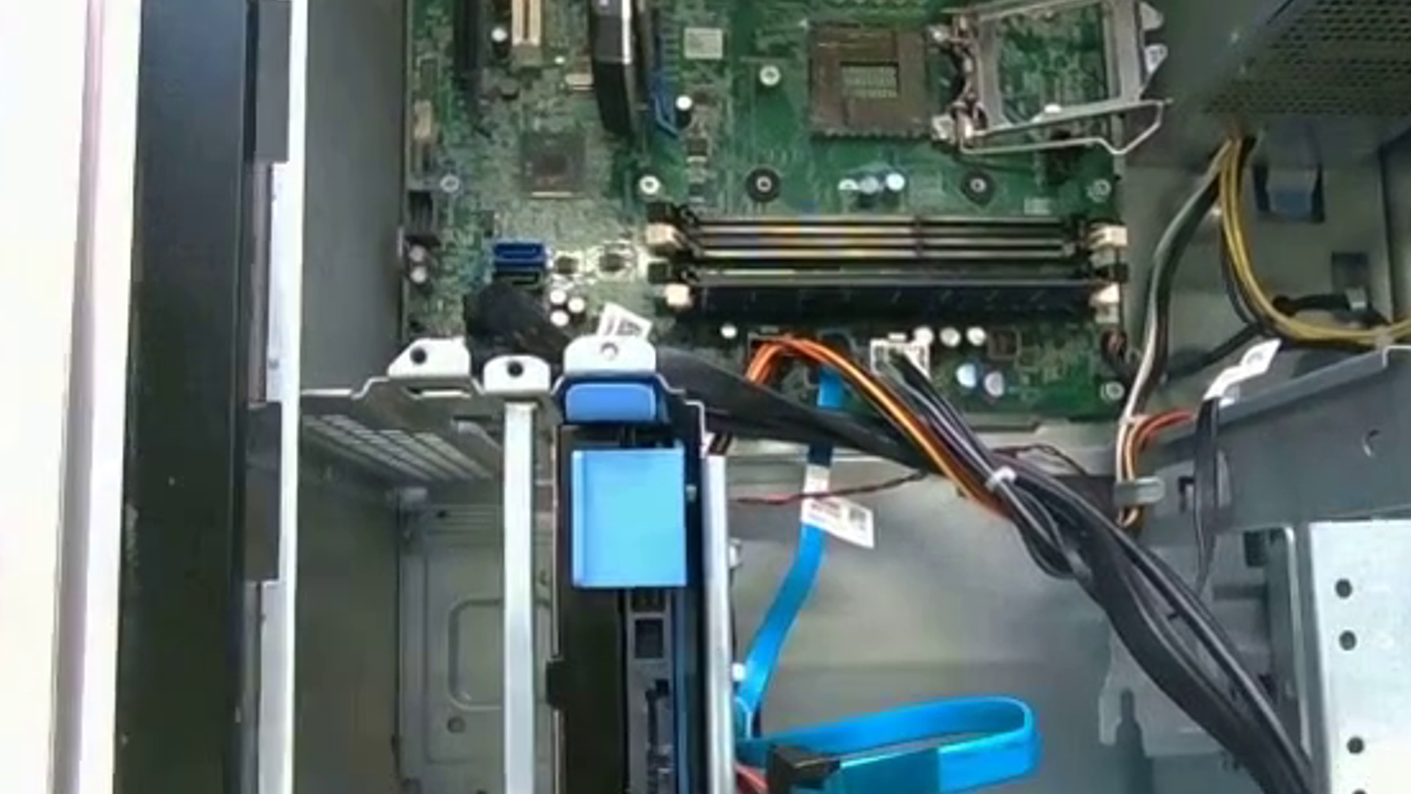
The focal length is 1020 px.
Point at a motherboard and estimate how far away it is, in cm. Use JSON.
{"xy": [702, 90], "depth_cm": 35.0}
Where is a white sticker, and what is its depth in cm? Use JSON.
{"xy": [613, 313], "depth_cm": 26.4}
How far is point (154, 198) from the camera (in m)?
0.176
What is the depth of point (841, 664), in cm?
35.1
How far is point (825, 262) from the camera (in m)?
0.341
